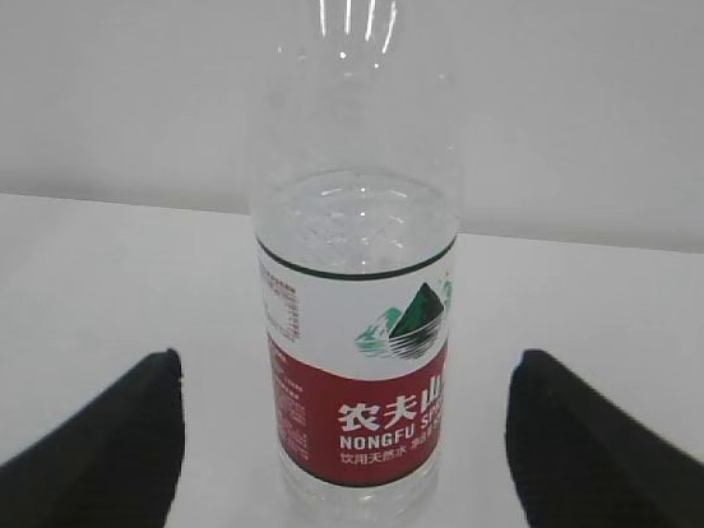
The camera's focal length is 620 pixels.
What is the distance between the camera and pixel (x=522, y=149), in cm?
It's roughly 39.7 centimeters from the lens.
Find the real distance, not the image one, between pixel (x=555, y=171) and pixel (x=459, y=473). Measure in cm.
roughly 21.9 centimeters
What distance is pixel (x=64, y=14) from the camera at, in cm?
Its depth is about 39.9 centimeters.
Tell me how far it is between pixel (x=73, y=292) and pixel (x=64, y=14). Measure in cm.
It comes to 18.0 centimeters.
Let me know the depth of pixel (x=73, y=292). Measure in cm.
37.5 centimeters from the camera.
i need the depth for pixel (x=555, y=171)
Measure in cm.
Approximately 40.3 centimeters.
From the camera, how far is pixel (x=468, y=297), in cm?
36.3 centimeters, roughly.
